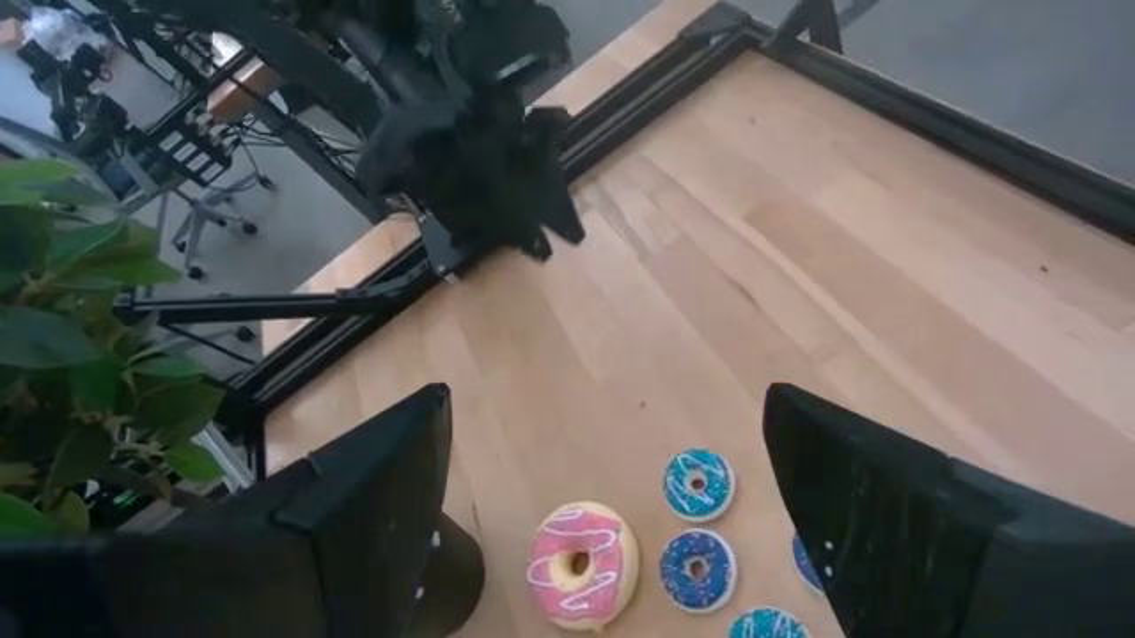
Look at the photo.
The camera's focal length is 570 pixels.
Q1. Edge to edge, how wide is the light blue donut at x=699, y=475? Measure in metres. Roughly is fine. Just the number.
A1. 0.05

